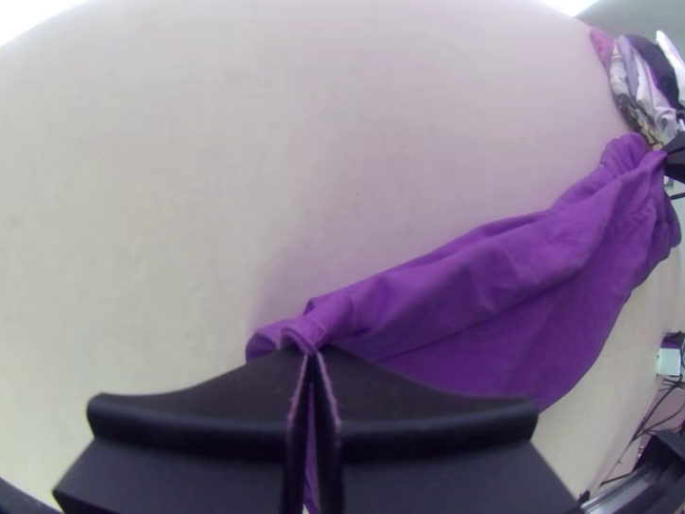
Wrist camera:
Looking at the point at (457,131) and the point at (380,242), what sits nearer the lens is the point at (380,242).
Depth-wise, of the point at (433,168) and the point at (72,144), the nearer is the point at (72,144).
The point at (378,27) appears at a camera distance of 222 millimeters.
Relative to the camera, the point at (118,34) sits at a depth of 156 millimeters.
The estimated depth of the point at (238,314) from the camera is 170 millimeters.
